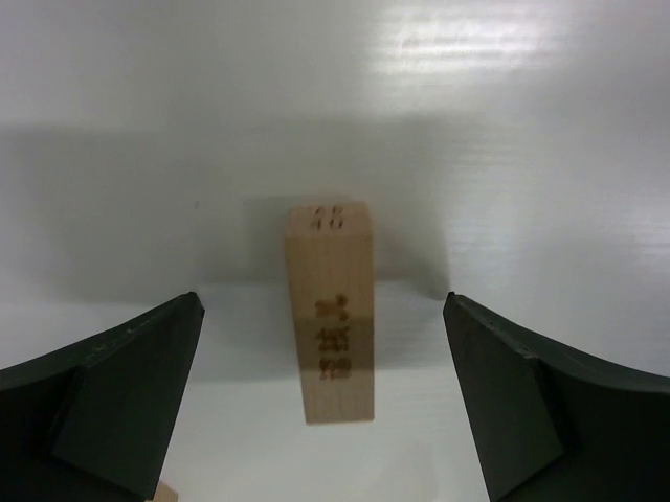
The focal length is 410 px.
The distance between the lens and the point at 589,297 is 15.8 cm.
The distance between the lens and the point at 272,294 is 15.2 cm.
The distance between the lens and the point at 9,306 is 15.0 cm.
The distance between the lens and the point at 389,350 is 16.7 cm.
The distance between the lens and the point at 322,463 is 19.9 cm.
